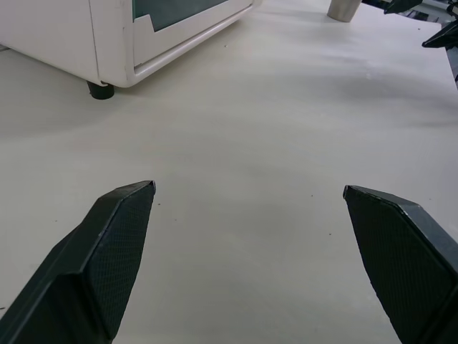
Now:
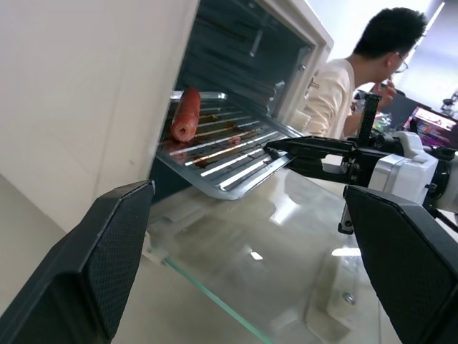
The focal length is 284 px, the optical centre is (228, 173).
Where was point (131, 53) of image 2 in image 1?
out of view
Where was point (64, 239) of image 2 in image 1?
on the gripper
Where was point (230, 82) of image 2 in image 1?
out of view
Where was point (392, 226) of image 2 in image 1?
on the gripper
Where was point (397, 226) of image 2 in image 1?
on the gripper
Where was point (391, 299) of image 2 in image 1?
on the gripper
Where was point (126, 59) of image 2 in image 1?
out of view
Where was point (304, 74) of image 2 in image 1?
out of view
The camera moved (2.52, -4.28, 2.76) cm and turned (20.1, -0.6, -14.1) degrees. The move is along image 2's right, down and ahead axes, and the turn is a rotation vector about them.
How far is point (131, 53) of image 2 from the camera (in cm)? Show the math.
Match in image 1: out of view, so can't triangulate
Depth ≈ 12.8 cm
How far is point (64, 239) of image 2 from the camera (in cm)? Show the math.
Match in image 1: it moves with the camera, so can't triangulate
Depth ≈ 6.4 cm
